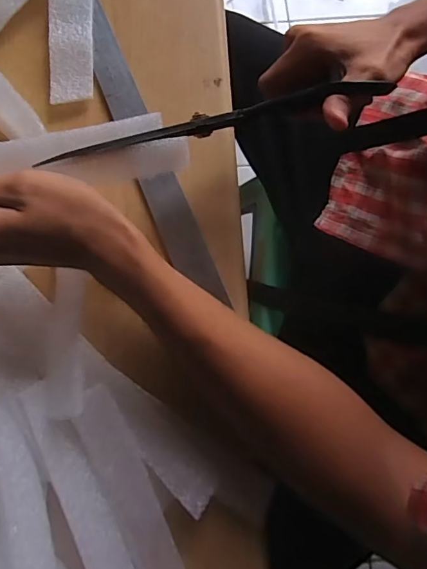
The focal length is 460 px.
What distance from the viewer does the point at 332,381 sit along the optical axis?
1.141 ft

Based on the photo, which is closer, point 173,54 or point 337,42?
point 337,42

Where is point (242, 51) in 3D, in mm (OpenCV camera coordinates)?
(42, -329, 587)

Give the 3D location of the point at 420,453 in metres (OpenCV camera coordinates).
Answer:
(0.122, 0.090, 0.347)

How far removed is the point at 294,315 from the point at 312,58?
30.9 centimetres

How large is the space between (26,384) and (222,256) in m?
0.163

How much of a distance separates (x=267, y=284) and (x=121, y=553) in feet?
1.089

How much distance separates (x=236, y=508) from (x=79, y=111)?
30.1 cm

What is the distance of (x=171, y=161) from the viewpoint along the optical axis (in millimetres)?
294

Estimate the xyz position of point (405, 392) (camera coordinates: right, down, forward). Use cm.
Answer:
(15.5, 7.4, 45.8)

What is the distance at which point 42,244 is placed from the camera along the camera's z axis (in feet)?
0.865

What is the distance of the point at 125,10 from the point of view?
0.354 meters

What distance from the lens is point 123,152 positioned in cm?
28.2

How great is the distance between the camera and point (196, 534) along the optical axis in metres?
0.352

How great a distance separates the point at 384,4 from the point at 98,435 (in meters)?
1.294

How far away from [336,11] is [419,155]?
0.977m

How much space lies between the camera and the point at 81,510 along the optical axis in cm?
32.4

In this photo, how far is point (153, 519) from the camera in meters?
0.345

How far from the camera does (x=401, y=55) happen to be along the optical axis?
0.984 ft

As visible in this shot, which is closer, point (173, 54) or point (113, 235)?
point (113, 235)
